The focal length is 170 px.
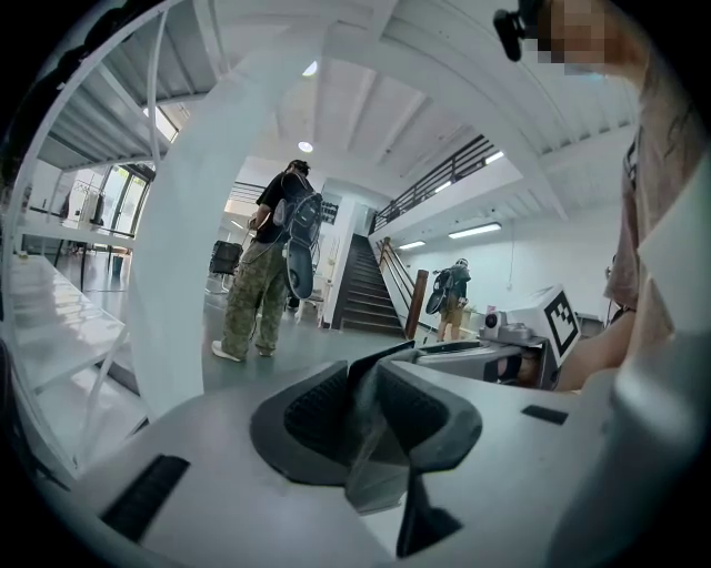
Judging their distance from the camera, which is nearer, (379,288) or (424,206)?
(424,206)

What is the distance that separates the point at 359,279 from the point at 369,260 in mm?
1235

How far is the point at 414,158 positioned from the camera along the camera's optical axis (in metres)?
5.289

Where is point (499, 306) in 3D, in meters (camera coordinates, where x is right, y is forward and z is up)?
(2.480, 2.430, -0.431)

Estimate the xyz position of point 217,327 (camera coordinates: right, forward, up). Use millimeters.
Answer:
(-1423, 1371, -461)

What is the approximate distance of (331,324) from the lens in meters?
2.445

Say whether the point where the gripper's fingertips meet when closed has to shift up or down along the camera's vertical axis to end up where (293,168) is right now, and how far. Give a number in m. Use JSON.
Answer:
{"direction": "up", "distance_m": 1.024}

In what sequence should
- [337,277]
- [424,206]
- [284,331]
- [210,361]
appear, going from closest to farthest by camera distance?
[210,361] < [284,331] < [337,277] < [424,206]

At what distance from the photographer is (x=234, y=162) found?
1.666 ft

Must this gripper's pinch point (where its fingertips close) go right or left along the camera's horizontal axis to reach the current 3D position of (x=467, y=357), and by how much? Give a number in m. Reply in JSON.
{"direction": "right", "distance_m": 0.080}

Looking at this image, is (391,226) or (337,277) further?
(391,226)

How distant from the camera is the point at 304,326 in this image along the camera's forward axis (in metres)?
2.253

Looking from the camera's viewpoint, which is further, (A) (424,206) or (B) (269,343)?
(A) (424,206)

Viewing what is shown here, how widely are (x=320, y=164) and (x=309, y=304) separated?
18.043 ft

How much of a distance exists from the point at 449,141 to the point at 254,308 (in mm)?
6646

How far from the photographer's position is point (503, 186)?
157.1 centimetres

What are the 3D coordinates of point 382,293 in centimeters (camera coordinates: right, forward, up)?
(54.8, 373.1, -24.9)

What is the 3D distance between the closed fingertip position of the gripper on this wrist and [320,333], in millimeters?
2204

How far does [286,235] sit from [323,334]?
4.773 feet

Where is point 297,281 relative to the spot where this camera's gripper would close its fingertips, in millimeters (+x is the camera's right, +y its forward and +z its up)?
(-447, 1055, 62)

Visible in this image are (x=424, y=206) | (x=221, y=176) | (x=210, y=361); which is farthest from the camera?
(x=424, y=206)

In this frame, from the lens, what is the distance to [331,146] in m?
5.671

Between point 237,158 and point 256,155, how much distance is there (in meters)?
6.818

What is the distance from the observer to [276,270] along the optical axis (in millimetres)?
1164

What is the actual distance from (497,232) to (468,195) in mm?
1285

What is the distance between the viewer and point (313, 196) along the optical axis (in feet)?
4.031

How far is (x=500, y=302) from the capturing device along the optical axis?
2432 millimetres
